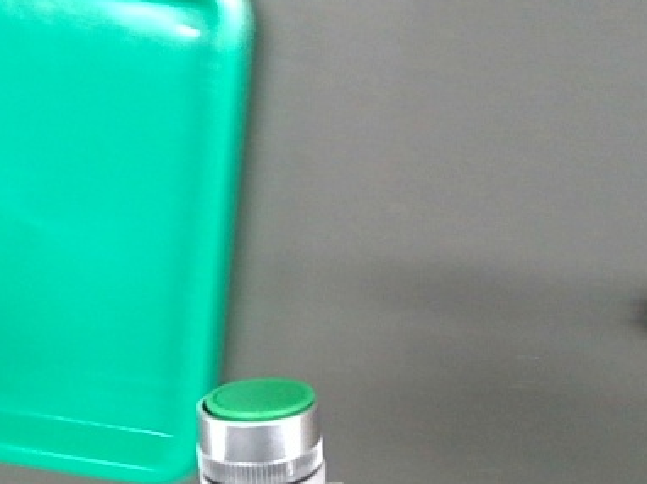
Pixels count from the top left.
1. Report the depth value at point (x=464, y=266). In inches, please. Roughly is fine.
17 in
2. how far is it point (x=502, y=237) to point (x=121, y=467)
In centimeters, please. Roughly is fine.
29 cm
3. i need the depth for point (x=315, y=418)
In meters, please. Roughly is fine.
0.15 m
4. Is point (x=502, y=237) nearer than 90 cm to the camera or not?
Yes
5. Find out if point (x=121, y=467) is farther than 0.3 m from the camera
Yes
